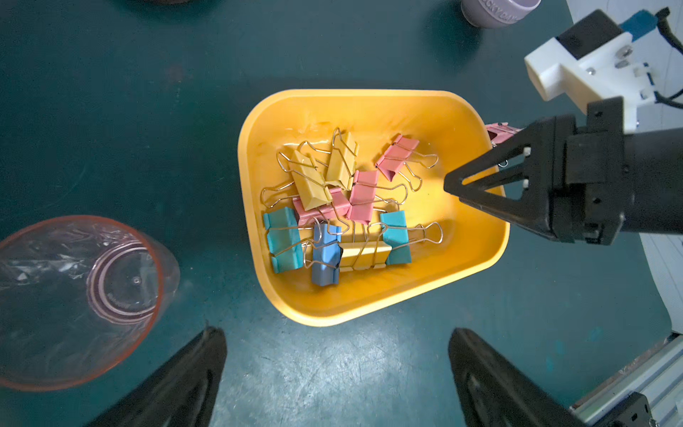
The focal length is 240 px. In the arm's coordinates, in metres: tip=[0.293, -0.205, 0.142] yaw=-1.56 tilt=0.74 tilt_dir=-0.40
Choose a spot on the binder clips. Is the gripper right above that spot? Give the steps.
Binder clips: pixel (333, 211)
Where the gripper would land: (302, 309)
Error right in the image ≈ 0.037 m
Error up in the image ≈ 0.072 m
Image right, in the arm's axes = (cos(yaw), sin(yaw)) = (cos(-1.56), sin(-1.56)) = (0.011, -1.000)
Image up, in the arm's axes = (-sin(yaw), cos(yaw)) = (1.000, 0.011)
Move = error right × image right + error up × image up = 0.037 × (0.011, -1.000) + 0.072 × (1.000, 0.011) = (0.072, -0.036) m
New position = tip + move = (0.293, -0.205) + (0.072, -0.036) = (0.365, -0.241) m
Distance to move = √(0.072² + (-0.036)²) = 0.080 m
Lined up (within 0.02 m)? 0.080 ≥ 0.02, so no
